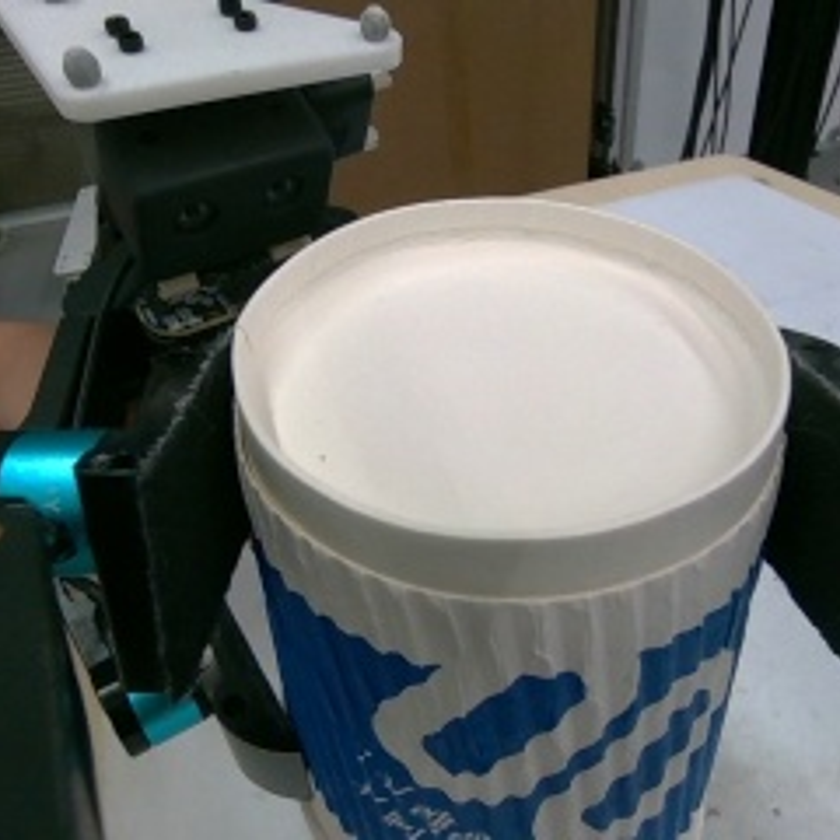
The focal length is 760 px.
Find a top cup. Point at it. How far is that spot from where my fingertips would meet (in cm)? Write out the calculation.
Where the fingertips would meet: pixel (491, 462), depth ≈ 11.2 cm
Top cup: pixel (516, 376), depth ≈ 8.3 cm
Ahead = object depth − fingertip depth = 8.3 − 11.2 = -2.9 cm
Right of the fingertips ≈ 0.0 cm
Down from the fingertips ≈ -1.1 cm
Distance = √(ahead² + right² + down²) = √((-2.9)² + 0.0² + (-1.1)²) = 3.1 cm
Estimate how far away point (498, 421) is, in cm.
7.8
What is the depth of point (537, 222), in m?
0.105
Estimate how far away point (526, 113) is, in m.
1.909
